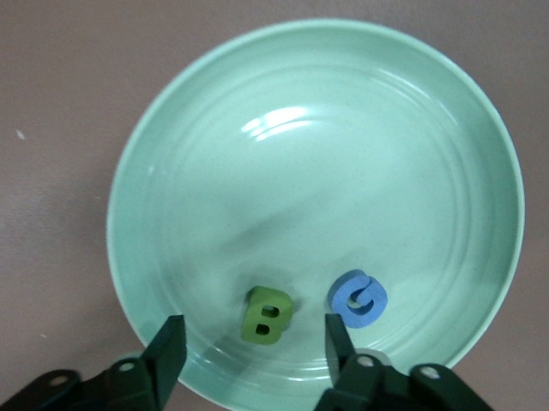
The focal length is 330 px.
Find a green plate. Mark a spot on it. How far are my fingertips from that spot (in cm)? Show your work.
Where the fingertips would meet: pixel (254, 327), depth: about 16.4 cm
Green plate: pixel (321, 149), depth: about 16.7 cm
Forward = object depth - fingertip depth = 16.7 - 16.4 = 0.3 cm
Right of the fingertips: about 3.3 cm
Down from the fingertips: about -8.9 cm
Straight-line distance = sqrt(forward^2 + right^2 + down^2) = sqrt(0.3^2 + 3.3^2 + (-8.9)^2) = 9.5 cm
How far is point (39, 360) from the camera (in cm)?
18.7
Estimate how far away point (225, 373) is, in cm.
17.9
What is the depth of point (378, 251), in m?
0.181
